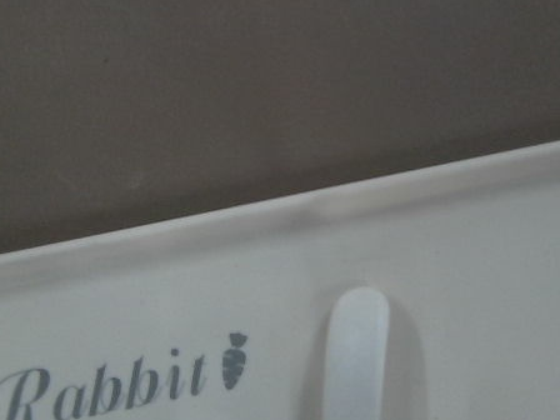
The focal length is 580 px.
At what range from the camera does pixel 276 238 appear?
7.00 inches

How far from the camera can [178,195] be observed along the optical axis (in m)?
0.181

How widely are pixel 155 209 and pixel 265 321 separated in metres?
0.049

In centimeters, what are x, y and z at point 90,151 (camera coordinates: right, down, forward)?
(-5.9, -1.8, 18.2)

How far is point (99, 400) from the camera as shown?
177 mm

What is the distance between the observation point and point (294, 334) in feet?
0.578

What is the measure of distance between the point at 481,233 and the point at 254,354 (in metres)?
0.078

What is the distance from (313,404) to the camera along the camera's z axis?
0.574 feet

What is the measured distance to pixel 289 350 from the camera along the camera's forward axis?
176mm

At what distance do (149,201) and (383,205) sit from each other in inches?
2.84

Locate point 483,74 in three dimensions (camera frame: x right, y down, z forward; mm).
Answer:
(63, -42, 181)

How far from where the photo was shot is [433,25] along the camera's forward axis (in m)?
0.182

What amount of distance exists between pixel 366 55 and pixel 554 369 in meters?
0.112

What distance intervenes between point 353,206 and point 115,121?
78 millimetres

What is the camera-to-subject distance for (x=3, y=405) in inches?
6.99

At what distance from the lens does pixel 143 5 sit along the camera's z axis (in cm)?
18.4

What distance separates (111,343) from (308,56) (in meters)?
0.107

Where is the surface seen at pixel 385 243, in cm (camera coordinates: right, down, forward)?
(3.2, 1.0, 17.7)
